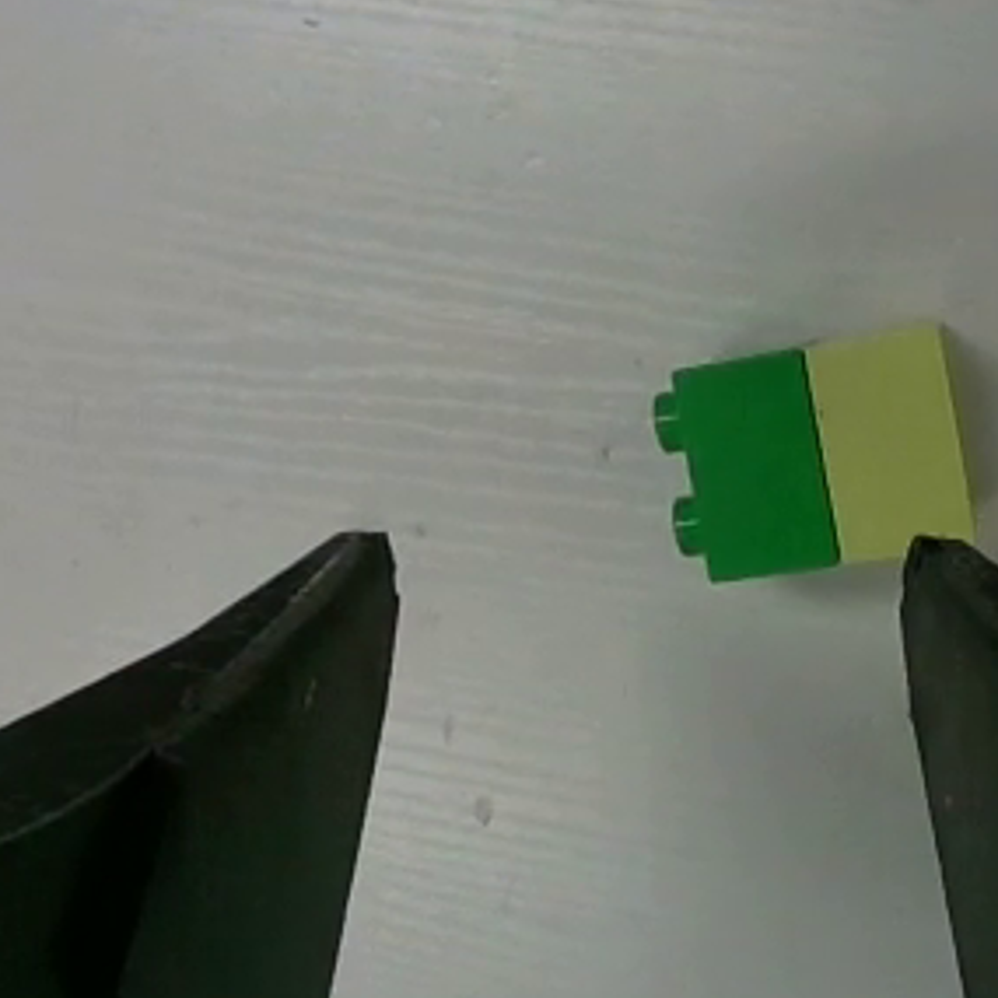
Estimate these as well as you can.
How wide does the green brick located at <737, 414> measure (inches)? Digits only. 0.7
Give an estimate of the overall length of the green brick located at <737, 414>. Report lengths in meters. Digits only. 0.031
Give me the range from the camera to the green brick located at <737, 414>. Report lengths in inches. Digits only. 7.7
